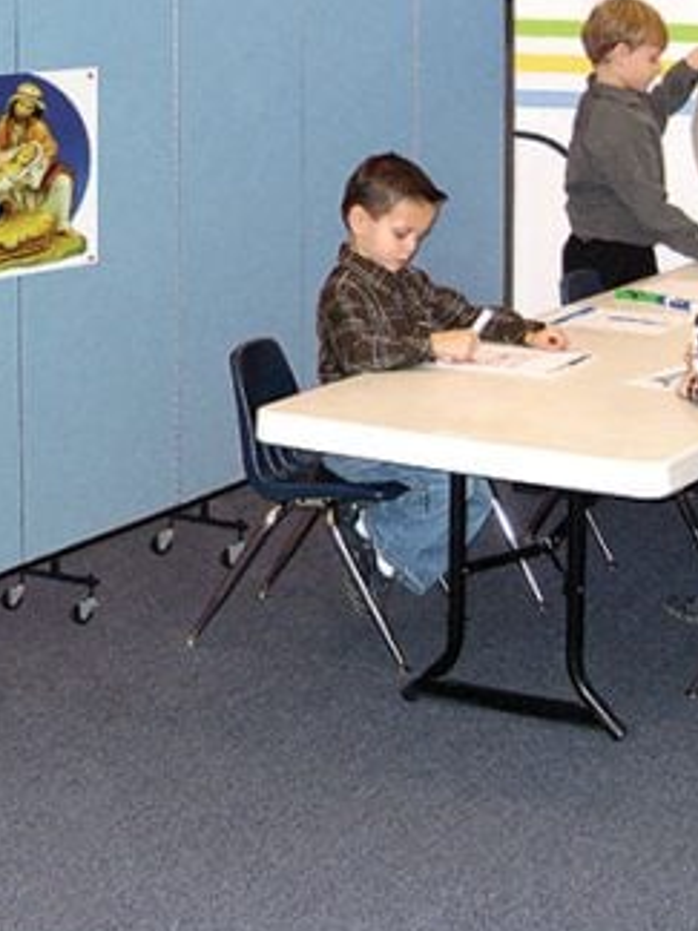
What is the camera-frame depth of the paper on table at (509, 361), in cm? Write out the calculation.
Opposite edges: (433, 365), (586, 357)
Physical span parallel to the image plane ≈ 34.4 cm
Span in pixels = √((586 - 433)² + (365 - 357)²) = 153 px
Focal length ≈ 2590 px
Distance = focal length · physical span / span in pixels = 2590 · 34.4 / 153 = 582.3 cm
